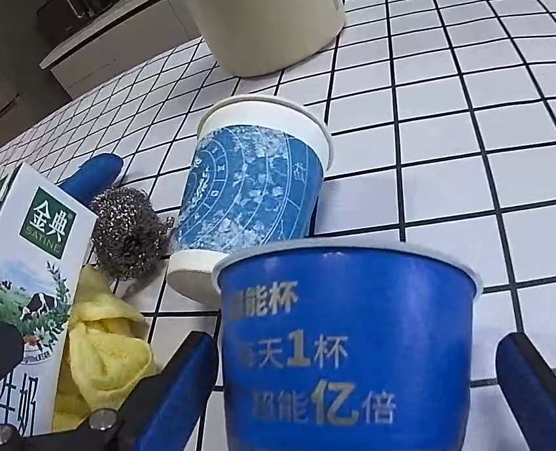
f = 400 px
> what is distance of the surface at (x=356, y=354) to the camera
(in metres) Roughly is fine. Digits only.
0.08
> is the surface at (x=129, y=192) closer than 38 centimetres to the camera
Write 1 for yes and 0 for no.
1
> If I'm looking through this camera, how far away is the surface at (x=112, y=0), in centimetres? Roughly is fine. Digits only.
174
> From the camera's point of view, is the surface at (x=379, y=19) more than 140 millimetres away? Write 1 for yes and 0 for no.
1
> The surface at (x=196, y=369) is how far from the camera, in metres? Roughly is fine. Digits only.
0.10
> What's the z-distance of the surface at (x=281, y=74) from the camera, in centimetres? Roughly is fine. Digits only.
31
